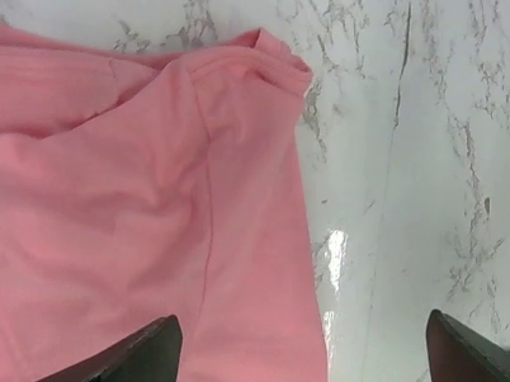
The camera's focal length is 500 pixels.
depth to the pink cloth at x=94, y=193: 266 millimeters
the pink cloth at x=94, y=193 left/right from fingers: 112 millimeters left
